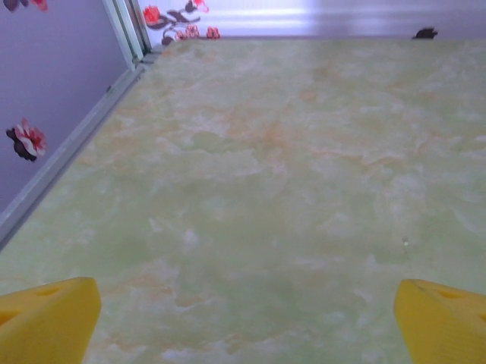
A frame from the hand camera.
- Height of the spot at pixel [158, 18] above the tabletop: 0.9 inches.
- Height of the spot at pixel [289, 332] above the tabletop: 0.0 inches.
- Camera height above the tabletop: 6.8 inches.
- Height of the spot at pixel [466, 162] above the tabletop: 0.0 inches.
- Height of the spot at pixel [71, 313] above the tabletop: 3.7 inches.
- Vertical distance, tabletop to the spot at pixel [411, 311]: 3.1 inches.
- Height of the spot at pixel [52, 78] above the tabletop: 1.0 inches.
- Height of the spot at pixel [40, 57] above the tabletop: 1.9 inches.
